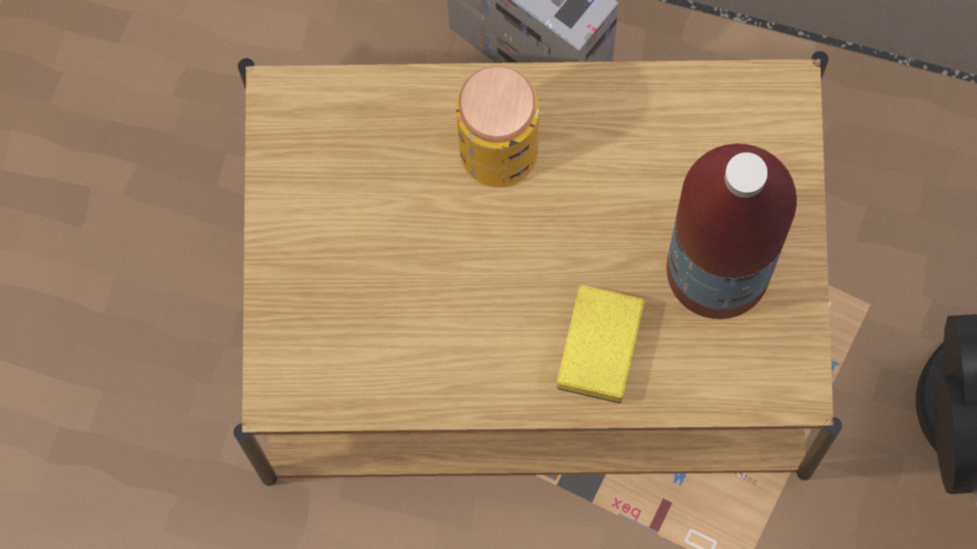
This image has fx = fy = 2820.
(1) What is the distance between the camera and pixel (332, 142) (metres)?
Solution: 2.39 m.
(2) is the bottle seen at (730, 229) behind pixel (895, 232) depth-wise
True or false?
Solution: False.
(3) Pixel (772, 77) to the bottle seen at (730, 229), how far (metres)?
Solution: 0.33 m.
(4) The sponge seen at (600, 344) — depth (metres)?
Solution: 2.32 m.
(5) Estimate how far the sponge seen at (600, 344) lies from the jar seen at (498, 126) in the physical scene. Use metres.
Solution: 0.21 m.
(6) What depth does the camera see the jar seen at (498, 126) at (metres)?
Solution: 2.24 m.
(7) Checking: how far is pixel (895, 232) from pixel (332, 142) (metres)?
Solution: 0.57 m.
